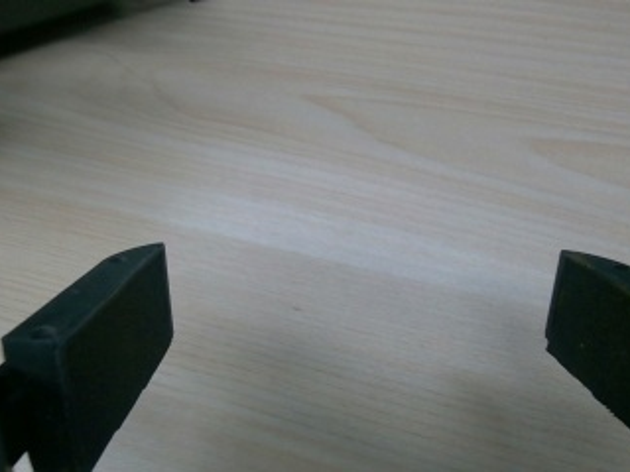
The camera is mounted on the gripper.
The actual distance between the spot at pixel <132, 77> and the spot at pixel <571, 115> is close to 18.7 cm.
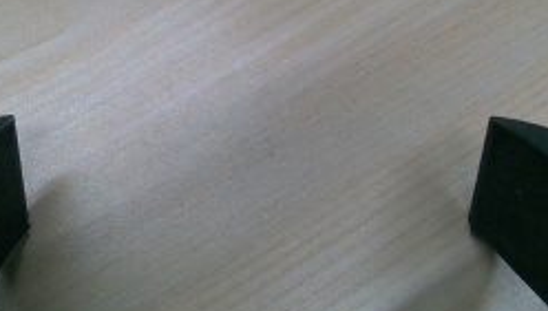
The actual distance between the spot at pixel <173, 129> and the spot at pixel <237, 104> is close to 1.9 cm.
